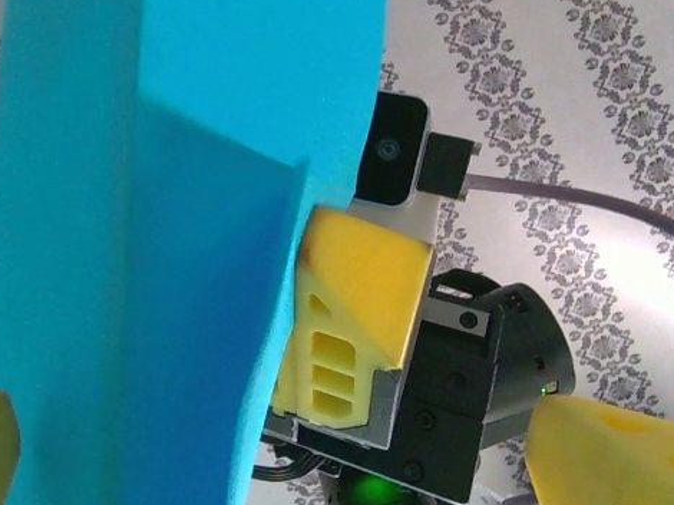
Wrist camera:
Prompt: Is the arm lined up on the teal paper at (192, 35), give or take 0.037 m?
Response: No.

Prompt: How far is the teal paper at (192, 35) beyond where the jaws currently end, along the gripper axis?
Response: 0.025 m.

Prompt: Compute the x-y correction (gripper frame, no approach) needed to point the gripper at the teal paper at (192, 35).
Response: 0.013 m to the left, then 0.058 m up.

